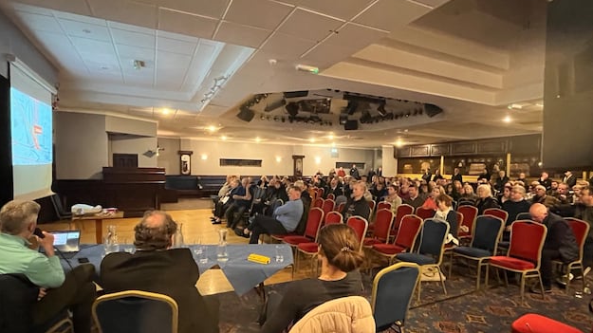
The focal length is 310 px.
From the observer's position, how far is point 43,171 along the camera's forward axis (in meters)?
5.19

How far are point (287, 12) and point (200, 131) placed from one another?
39.2 feet

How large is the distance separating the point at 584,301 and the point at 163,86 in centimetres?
836

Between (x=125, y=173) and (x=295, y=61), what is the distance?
677 cm

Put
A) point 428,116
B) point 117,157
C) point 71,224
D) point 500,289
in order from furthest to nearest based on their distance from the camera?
point 117,157 > point 428,116 > point 71,224 > point 500,289

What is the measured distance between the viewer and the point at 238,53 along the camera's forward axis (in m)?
5.01

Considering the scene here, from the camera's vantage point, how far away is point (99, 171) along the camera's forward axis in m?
9.35

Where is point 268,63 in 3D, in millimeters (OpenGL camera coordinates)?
(-419, 1531, -4785)

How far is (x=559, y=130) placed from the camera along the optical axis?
5.17ft

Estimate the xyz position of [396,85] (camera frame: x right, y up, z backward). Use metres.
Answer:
(1.79, 1.43, -5.66)

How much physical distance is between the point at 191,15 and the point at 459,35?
12.4ft

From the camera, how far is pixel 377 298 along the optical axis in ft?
6.68

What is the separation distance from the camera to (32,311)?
6.70ft

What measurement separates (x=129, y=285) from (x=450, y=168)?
16.7 m

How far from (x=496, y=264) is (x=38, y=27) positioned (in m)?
6.59

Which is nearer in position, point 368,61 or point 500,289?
point 500,289

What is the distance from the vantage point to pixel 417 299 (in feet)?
11.7

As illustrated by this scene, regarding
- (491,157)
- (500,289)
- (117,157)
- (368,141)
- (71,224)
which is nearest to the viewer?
(500,289)

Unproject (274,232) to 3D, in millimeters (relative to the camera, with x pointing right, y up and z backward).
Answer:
(-358, -1111, -5172)

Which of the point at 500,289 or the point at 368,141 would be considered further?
the point at 368,141

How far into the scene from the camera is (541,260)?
12.5ft

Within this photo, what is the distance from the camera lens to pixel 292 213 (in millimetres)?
5182
